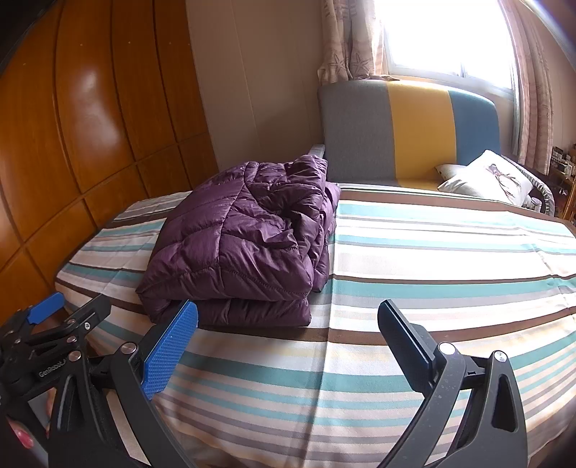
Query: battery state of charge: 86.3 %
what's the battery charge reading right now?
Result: 86.3 %
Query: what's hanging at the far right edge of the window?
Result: a patterned curtain
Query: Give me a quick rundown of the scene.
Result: A bedroom with a striped bedspread and a crumpled purple quilted item lying on it. There's a padded headboard with grey, yellow and blue sections, a curtained window behind it and glossy brown wood panels on the left. Black gripper parts with blue pads show along the bottom edge.
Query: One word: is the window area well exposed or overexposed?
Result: Overexposed
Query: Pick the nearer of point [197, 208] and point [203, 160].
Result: Point [197, 208] sits closer.
